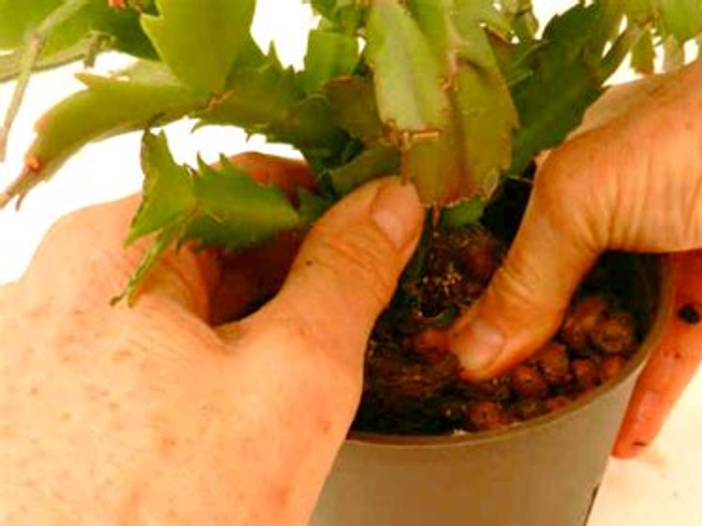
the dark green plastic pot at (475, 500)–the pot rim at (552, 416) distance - 48 millimeters.
